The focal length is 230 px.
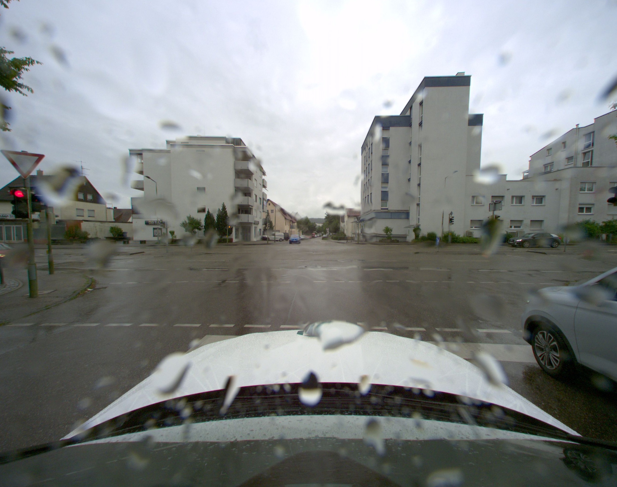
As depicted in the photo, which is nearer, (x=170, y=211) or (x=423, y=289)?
(x=423, y=289)

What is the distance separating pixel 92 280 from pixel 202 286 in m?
5.41

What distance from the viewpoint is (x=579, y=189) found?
97.2 feet

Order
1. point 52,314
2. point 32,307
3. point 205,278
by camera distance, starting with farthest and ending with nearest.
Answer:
1. point 205,278
2. point 32,307
3. point 52,314

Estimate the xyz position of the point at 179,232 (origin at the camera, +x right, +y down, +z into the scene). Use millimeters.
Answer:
(-20437, -1394, 35447)

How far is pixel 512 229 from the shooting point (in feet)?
103

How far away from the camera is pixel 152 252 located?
900 inches

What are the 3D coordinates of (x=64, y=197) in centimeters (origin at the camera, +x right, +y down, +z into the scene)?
(-3785, -665, 3524)

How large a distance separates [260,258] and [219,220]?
64.0 ft

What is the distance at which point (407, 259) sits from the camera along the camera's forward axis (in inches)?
633

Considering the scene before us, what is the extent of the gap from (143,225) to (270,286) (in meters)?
36.7

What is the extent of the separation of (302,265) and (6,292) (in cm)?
1129

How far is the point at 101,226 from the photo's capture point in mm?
38234

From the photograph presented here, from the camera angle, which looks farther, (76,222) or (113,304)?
(76,222)

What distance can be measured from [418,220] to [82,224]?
50101mm

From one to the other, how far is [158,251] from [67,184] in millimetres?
17565

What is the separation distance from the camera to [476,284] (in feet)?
27.2

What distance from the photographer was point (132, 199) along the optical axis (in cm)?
3772

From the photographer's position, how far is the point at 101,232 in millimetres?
38276

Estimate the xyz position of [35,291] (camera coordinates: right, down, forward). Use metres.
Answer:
(-9.32, 1.63, 7.76)

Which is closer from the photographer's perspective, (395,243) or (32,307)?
(32,307)

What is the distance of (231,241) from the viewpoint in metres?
35.0

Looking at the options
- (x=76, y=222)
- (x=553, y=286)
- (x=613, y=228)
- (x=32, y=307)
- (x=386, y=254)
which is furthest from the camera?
(x=76, y=222)
